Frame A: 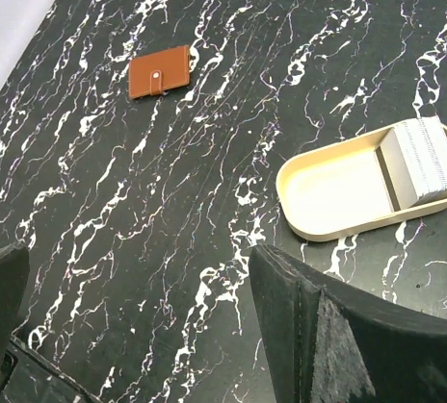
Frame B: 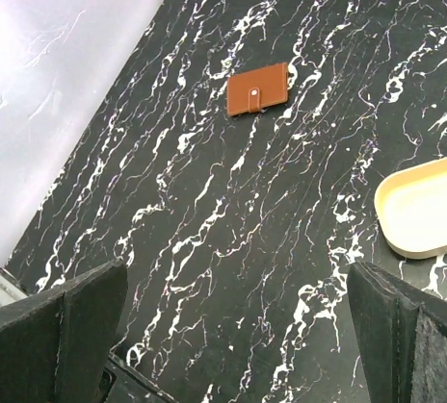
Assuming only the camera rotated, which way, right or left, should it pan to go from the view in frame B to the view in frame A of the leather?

right

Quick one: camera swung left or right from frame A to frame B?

left

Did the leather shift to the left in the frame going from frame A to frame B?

no

